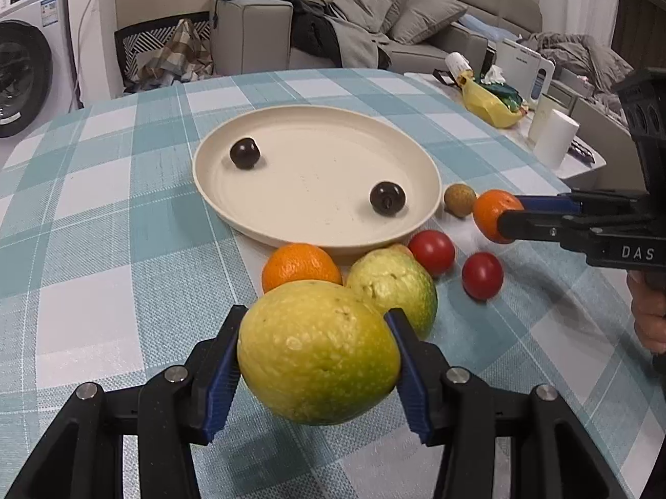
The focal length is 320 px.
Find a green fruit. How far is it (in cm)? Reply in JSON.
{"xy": [395, 285], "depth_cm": 15.3}
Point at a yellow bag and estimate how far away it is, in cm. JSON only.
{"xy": [490, 103], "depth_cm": 69.6}
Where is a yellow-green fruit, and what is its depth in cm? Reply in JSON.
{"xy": [321, 361], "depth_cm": 8.3}
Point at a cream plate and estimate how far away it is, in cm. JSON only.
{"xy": [316, 177], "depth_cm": 29.0}
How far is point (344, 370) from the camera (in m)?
0.083
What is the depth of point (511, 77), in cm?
80.6
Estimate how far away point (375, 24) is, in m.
1.285
